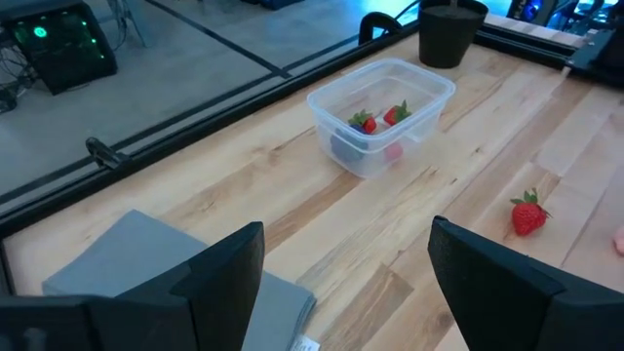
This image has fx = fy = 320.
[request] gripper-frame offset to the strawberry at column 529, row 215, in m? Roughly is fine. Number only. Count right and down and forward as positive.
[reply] [0.22, 0.10, 0.21]
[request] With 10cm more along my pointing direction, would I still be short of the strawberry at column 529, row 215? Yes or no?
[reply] Yes
